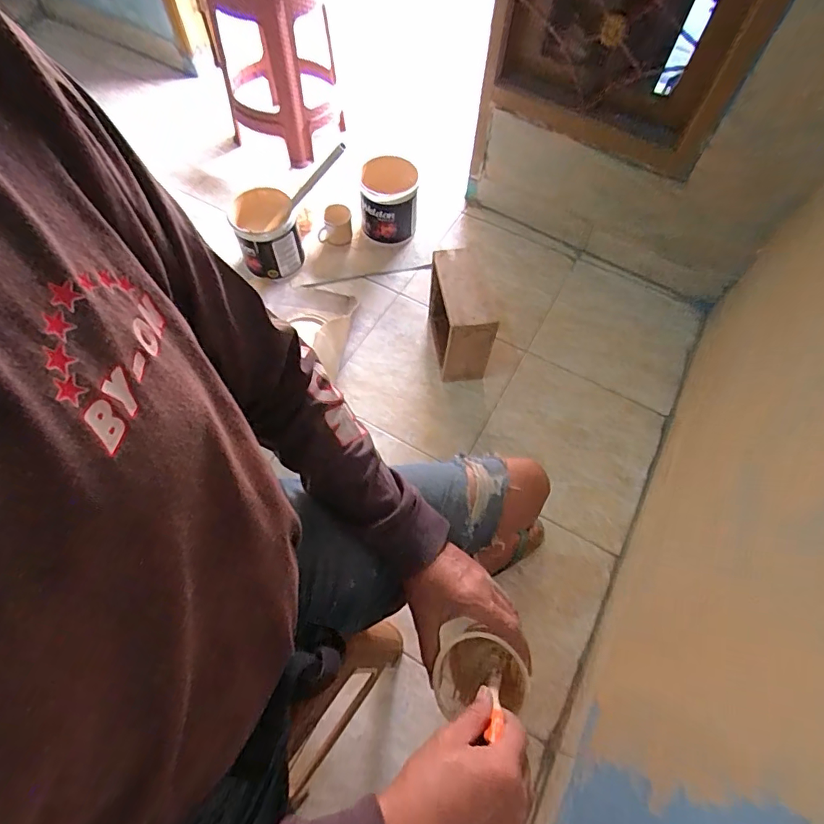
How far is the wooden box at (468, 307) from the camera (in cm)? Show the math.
Endpoints: (456, 248), (470, 380)
Real span ≈ 32.9 cm
Apparent span = √((470 − 456)² + (380 − 248)²) = 133 px
Focal length ≈ 480 px
Depth = focal length × real span ÷ apparent span = 480 × 32.9 ÷ 133 = 118.7 cm
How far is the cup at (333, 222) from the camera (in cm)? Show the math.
Endpoints: (335, 203), (335, 246)
Real span ≈ 12.5 cm
Apparent span = 246 − 203 = 43 px
Depth = focal length × real span ÷ apparent span = 480 × 12.5 ÷ 43 = 139.5 cm
